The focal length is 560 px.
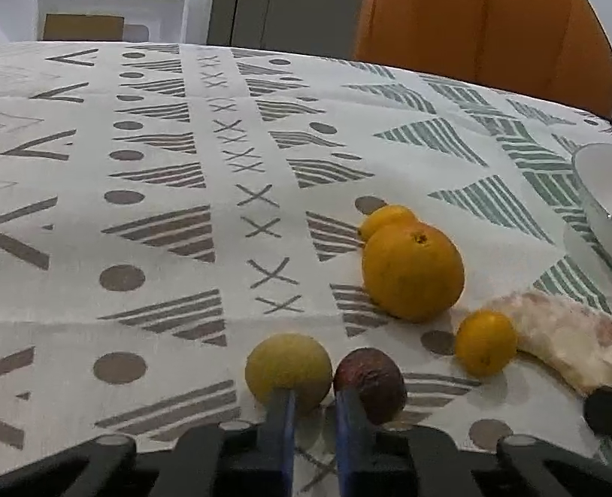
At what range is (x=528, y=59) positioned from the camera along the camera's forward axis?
81.2cm

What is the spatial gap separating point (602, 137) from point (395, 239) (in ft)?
1.30

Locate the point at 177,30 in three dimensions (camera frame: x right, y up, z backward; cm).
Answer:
(-38.7, 65.4, -155.8)

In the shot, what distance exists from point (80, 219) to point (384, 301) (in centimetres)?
13.5

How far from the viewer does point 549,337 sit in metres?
0.21

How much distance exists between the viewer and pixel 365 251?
0.756 feet

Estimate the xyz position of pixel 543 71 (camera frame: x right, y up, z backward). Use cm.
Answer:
(38.2, 28.9, -81.9)

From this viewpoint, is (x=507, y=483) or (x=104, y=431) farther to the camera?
(x=104, y=431)

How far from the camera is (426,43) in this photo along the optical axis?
0.72 metres

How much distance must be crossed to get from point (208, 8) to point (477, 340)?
62.54 inches

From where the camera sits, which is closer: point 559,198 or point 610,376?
point 610,376

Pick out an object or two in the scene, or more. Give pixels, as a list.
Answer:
- dried date (371, 385)

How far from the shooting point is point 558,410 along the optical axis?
20.0cm

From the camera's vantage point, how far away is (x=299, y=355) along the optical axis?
0.564 feet

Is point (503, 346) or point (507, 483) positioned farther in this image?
point (503, 346)

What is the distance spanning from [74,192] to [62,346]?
9.2 cm

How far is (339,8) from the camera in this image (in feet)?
5.31

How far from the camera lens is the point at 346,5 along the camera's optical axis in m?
1.61
